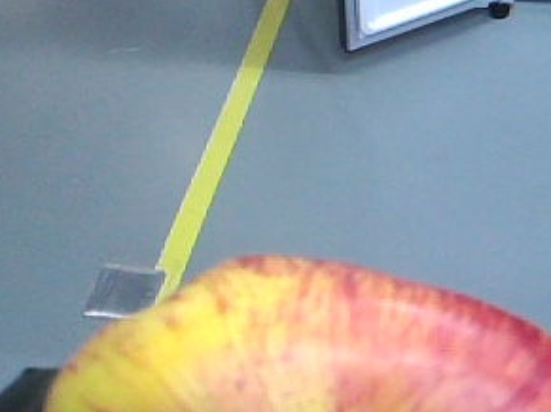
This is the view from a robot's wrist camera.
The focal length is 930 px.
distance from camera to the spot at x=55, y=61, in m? 2.13
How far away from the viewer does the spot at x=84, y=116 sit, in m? 1.98
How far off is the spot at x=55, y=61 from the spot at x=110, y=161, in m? 0.39
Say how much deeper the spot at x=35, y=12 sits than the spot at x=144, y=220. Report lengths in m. 0.54
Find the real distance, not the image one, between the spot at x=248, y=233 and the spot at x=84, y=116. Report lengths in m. 0.52
